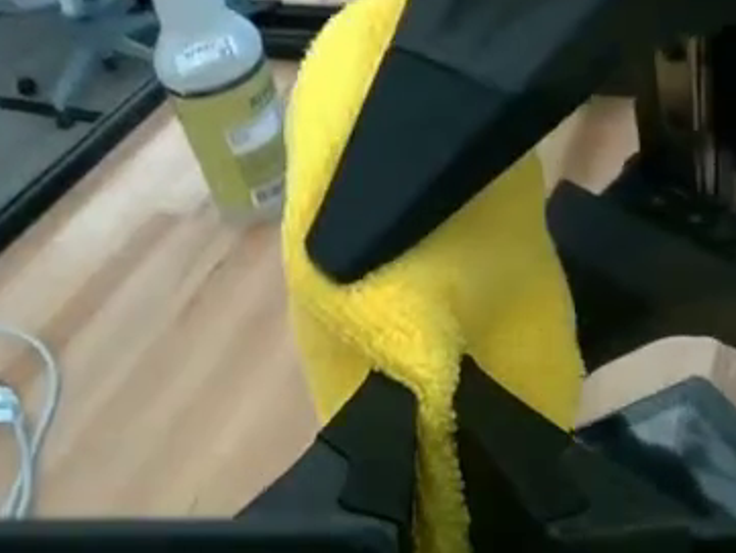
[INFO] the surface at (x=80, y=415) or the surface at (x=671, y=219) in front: the surface at (x=671, y=219)
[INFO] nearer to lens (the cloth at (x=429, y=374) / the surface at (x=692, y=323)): the cloth at (x=429, y=374)
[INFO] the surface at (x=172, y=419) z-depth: 390 millimeters
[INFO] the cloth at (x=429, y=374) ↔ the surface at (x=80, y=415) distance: 369 millimeters
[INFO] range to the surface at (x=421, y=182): 99 millimeters
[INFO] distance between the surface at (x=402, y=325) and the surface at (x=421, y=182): 21 millimeters
